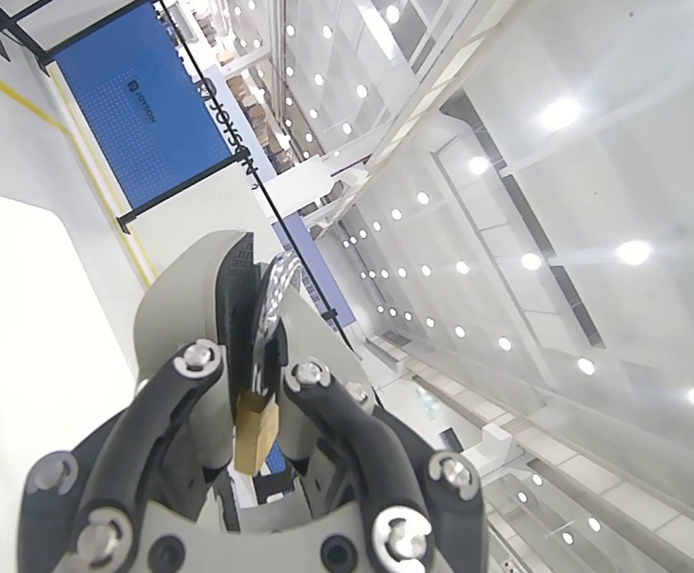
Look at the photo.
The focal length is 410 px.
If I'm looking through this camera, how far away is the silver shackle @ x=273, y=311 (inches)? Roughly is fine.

4

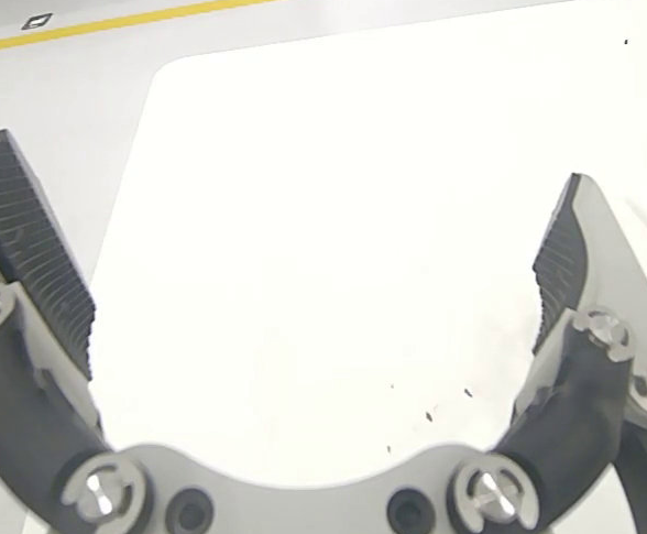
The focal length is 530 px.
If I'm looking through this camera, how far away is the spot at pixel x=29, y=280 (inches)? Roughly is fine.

3

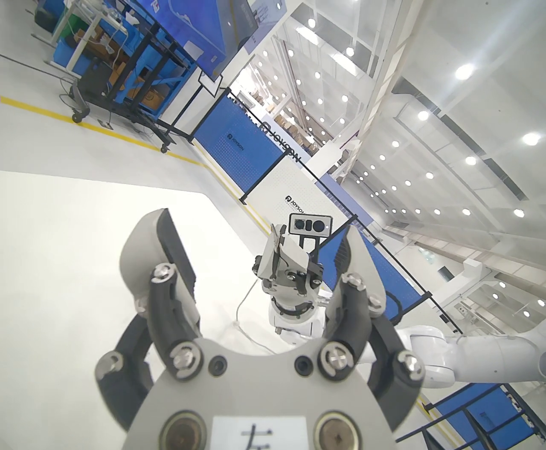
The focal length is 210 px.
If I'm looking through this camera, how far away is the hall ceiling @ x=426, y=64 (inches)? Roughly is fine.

111

